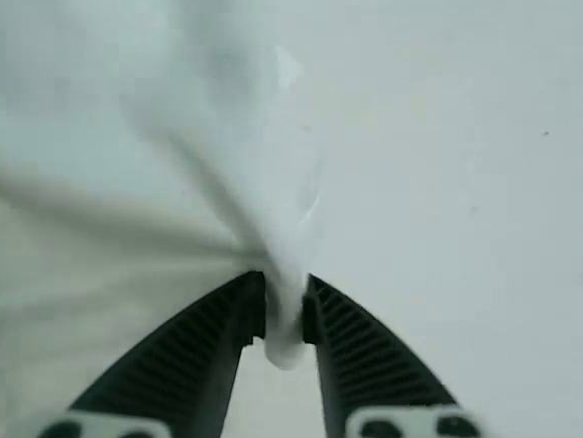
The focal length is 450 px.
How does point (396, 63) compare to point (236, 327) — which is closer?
point (236, 327)

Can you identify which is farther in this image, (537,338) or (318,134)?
(537,338)

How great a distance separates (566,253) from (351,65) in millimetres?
127

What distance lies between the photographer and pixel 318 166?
0.572 feet

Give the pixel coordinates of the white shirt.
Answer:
(110,234)

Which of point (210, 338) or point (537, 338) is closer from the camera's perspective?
point (210, 338)

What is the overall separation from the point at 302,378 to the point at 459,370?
2.82 inches

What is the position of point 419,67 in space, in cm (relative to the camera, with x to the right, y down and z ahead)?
(4.9, -5.9, 17.7)

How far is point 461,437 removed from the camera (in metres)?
0.073

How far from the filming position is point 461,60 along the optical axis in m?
0.180

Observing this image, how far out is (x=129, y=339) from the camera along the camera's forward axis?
6.45 inches

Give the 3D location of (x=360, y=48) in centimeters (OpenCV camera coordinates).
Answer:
(2.6, -6.4, 17.2)

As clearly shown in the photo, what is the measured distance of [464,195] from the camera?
189 millimetres

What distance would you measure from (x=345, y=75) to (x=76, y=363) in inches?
5.70

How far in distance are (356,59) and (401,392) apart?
0.415ft

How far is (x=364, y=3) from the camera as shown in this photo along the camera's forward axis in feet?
0.557

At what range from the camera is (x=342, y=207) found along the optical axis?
0.180 meters

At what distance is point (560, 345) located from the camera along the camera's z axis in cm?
21.1
